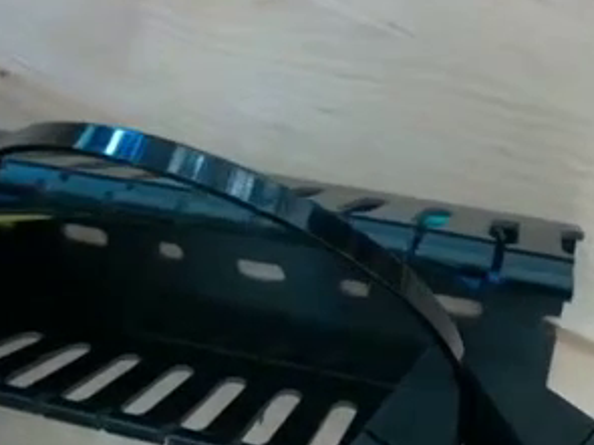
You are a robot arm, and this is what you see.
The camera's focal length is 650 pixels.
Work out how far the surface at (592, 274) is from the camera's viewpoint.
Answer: That's 15 centimetres.
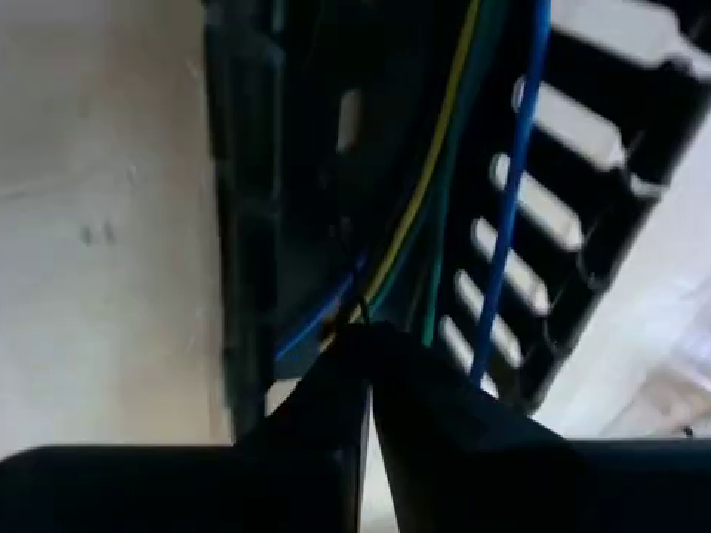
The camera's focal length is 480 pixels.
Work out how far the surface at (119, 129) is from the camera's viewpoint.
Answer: That's 8 centimetres.
